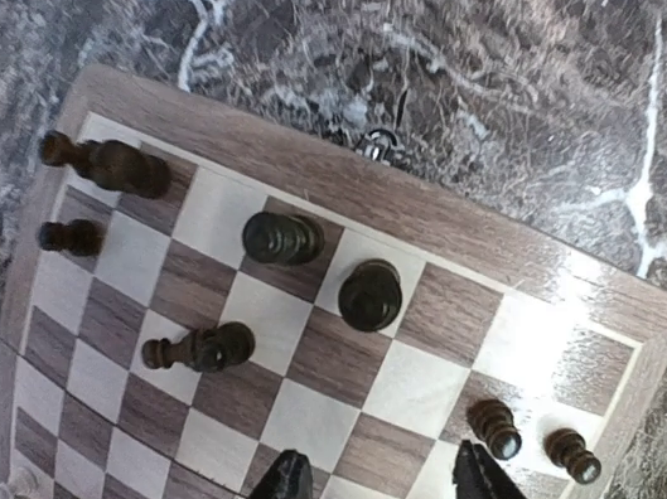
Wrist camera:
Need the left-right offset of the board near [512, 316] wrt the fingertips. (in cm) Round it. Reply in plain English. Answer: The left-right offset of the board near [512, 316] with respect to the end effector is 5cm right.
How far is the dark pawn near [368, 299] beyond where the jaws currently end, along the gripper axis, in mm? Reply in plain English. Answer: In the gripper's forward direction, the gap from the tips to the dark pawn near [368, 299] measures 23mm.
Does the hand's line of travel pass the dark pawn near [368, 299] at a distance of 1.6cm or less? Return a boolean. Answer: false
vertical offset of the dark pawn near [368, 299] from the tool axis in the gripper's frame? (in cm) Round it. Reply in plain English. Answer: The TCP, moving up or down in the end effector's frame to center on the dark pawn near [368, 299], needs to go 3cm up.
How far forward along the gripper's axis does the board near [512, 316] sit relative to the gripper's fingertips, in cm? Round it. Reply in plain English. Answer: Moving straight along its axis, the tool tip reaches the level of the board near [512, 316] after 6cm.
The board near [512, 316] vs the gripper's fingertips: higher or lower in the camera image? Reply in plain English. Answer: In the camera image, the board near [512, 316] appears higher than the gripper's fingertips.
